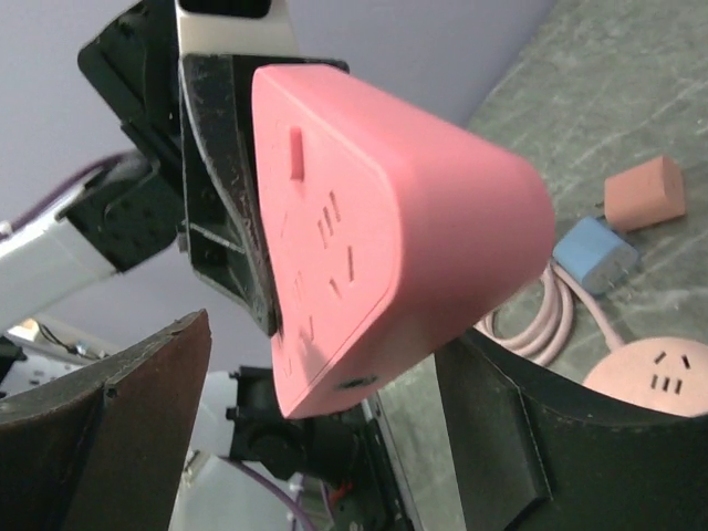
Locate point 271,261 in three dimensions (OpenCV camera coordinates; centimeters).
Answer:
(-3.0, -0.1, 17.6)

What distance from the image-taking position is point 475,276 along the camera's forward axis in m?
0.083

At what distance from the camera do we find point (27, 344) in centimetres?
42.8

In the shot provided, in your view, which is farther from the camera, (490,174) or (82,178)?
(82,178)

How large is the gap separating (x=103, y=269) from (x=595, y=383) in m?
0.330

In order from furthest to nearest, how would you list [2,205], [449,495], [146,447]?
[2,205] → [449,495] → [146,447]

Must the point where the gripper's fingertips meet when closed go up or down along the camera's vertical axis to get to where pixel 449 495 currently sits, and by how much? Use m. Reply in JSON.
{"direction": "down", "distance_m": 0.169}

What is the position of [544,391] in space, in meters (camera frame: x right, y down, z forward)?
(0.033, 0.022, 0.085)

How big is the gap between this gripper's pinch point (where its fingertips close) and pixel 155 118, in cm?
19.9

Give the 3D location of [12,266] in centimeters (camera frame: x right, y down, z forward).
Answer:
(-23.1, 0.0, 31.6)

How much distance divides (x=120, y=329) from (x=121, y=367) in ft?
2.312

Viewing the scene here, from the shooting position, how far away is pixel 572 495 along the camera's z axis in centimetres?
6.3

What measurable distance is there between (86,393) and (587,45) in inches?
22.43

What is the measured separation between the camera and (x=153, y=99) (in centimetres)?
27.4

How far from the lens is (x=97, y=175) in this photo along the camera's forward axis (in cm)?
31.7

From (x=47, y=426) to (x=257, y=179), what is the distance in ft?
0.464

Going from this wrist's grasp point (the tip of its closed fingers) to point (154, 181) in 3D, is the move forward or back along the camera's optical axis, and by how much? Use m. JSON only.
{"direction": "forward", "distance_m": 0.138}

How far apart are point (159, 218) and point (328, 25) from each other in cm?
39.2

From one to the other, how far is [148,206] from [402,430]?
12.63 inches

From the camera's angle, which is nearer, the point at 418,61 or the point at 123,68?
the point at 123,68

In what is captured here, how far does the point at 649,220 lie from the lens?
34.2 centimetres

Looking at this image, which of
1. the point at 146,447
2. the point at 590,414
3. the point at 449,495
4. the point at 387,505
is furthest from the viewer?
the point at 387,505

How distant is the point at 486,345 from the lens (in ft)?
0.370

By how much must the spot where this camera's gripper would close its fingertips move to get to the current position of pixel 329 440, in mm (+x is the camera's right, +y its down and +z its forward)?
(-16, 156, 328)

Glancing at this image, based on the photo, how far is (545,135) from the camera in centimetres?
49.4

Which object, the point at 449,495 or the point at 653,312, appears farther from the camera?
the point at 449,495

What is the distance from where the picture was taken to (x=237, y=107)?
203mm
